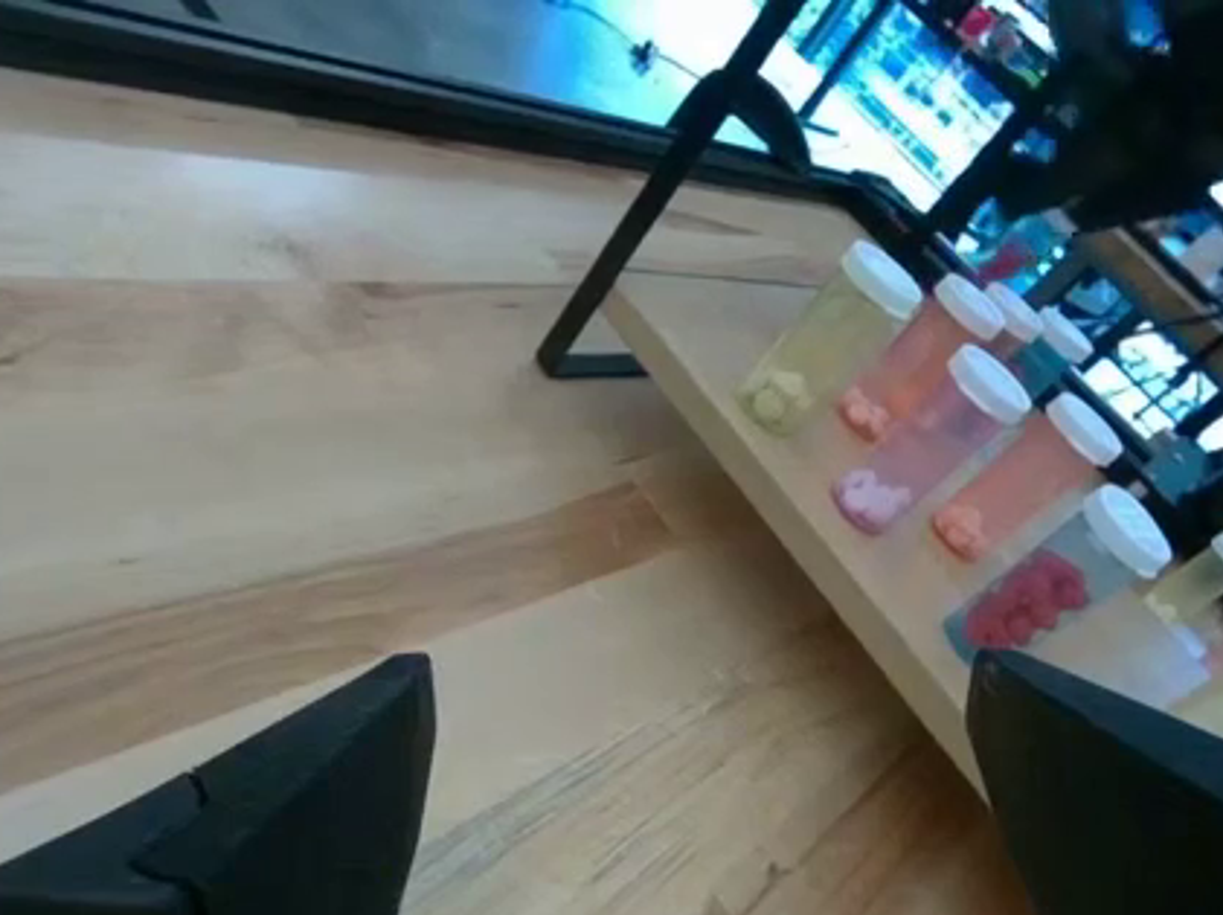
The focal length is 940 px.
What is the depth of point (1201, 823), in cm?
7.0
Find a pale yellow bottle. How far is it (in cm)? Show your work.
Pixel: (870, 300)
Opposite edges: (764, 429), (895, 262)
Apparent size = √((895 - 764)² + (429 - 262)²) = 212 px
Real size ≈ 6.4 cm
Distance from the camera = focal length · real size / apparent size = 940 · 6.4 / 212 = 28.4 cm
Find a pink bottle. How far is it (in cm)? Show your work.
Pixel: (971, 405)
Opposite edges: (853, 521), (1005, 369)
Apparent size = √((1005 - 853)² + (521 - 369)²) = 215 px
Real size ≈ 6.3 cm
Distance from the camera = focal length · real size / apparent size = 940 · 6.3 / 215 = 27.5 cm
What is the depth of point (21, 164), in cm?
26.0
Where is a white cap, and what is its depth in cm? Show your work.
Pixel: (1119, 521)
Opposite edges: (1092, 495), (1164, 567)
Apparent size = √((1164 - 1092)² + (567 - 495)²) = 102 px
Real size ≈ 2.6 cm
Distance from the camera = focal length · real size / apparent size = 940 · 2.6 / 102 = 24.0 cm
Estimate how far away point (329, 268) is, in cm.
30.8
